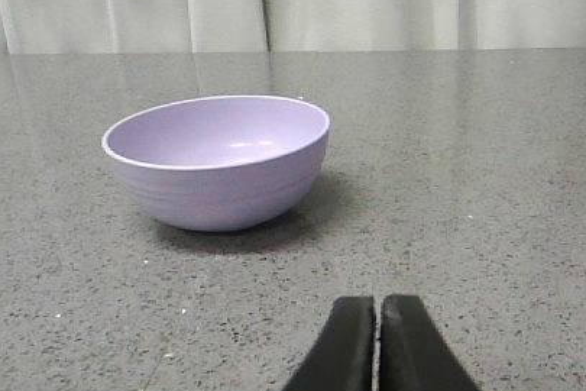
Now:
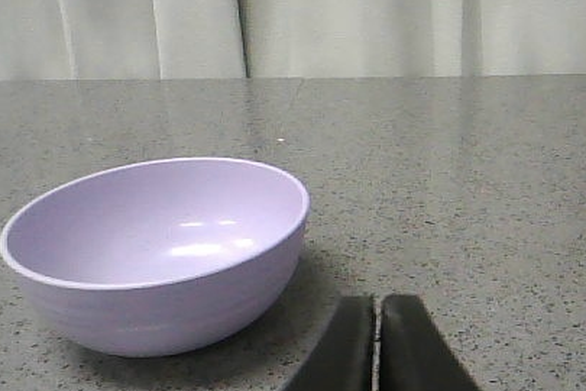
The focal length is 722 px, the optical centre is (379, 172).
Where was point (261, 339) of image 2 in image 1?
[294, 225]
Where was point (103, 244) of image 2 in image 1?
[170, 158]
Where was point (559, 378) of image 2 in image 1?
[517, 246]
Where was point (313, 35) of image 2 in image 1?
[327, 14]
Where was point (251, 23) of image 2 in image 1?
[272, 4]
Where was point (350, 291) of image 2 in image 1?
[361, 197]
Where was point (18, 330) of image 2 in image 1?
[108, 220]
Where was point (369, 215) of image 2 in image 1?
[376, 149]
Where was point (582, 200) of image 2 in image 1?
[551, 139]
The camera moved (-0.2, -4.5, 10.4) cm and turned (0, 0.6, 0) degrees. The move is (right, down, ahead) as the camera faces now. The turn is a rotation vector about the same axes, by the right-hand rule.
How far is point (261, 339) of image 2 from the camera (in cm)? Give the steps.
Match in image 1: (294, 225)
Lens distortion: small
Corrected for the turn = (294, 225) rotated by (0, -0.6, 0) degrees = (286, 225)
Shift in y = 225 - 339 = -114 px
Pixels from centre = 225 - 172 = 53 px
Depth = (focal length * move down - pixels from centre * move ahead) / shift = (722 * (-4.5) - 53 * 10.4) / (-114) = (-3249 - 551.2) / (-114) = -3800.2 / (-114) = 33.3 cm
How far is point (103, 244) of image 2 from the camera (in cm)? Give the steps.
Match in image 1: (170, 158)
Lens distortion: small
Corrected for the turn = (170, 158) rotated by (0, -0.6, 0) degrees = (162, 158)
Shift in y = 158 - 244 = -86 px
Pixels from centre = 158 - 172 = -14 px
Depth = (focal length * move down - pixels from centre * move ahead) / shift = (722 * (-4.5) - (-14) * 10.4) / (-86) = (-3249 - (-145.6)) / (-86) = -3103.4 / (-86) = 36.1 cm
